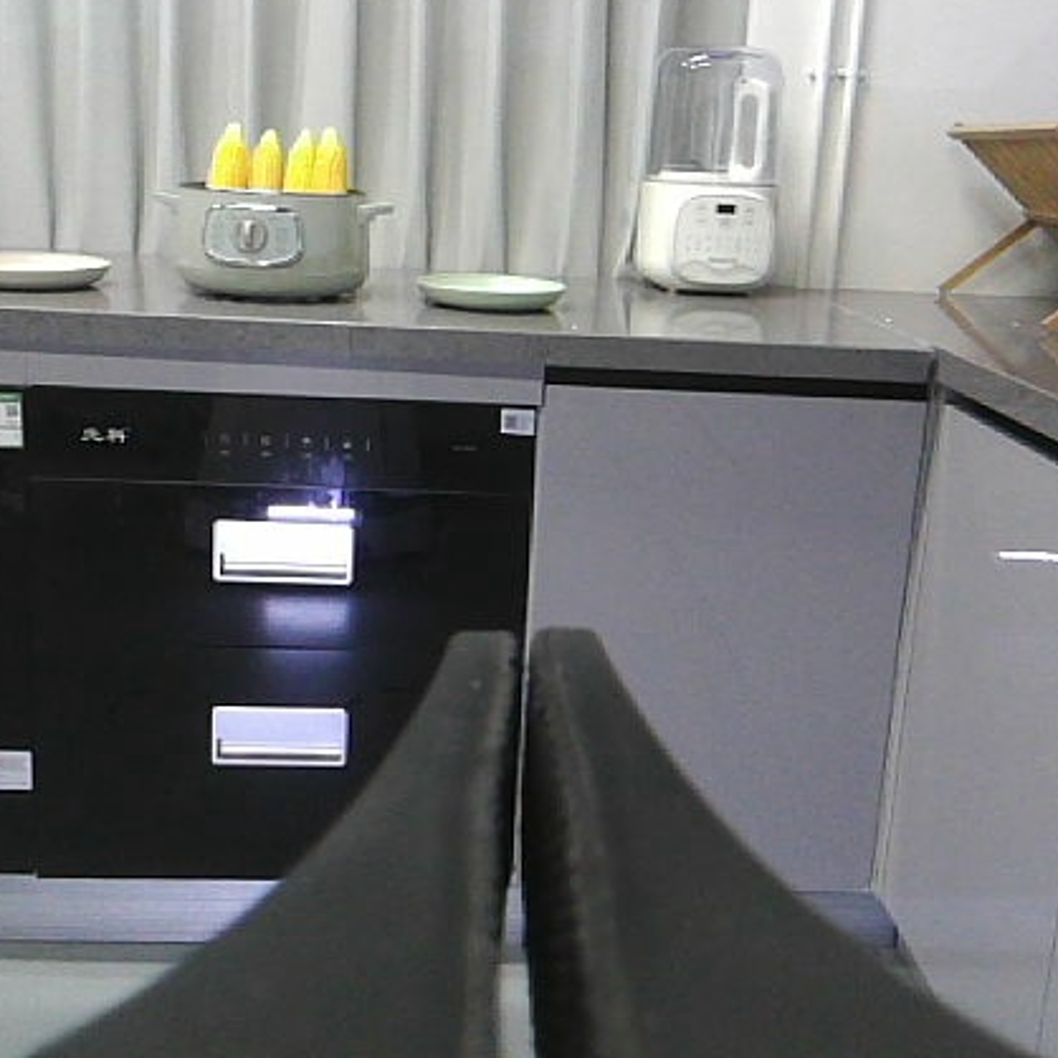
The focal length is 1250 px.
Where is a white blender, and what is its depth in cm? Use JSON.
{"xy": [707, 216], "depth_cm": 184.1}
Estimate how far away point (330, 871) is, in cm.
7.6
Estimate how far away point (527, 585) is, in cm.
152.1
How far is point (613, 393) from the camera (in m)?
1.46
